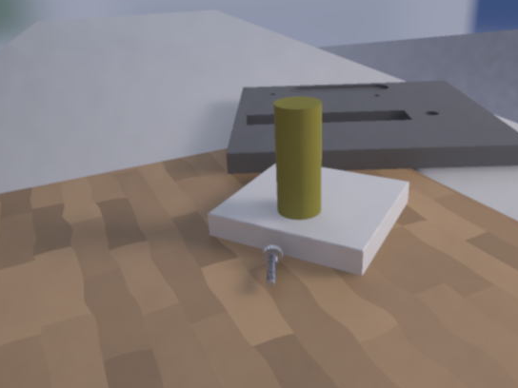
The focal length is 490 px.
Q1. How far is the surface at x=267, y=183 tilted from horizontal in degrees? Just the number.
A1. 0

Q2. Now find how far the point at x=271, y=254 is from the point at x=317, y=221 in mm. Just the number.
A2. 30

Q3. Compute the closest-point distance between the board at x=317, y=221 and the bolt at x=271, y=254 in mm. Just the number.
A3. 6

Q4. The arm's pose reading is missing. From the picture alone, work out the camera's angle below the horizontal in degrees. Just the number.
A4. 26

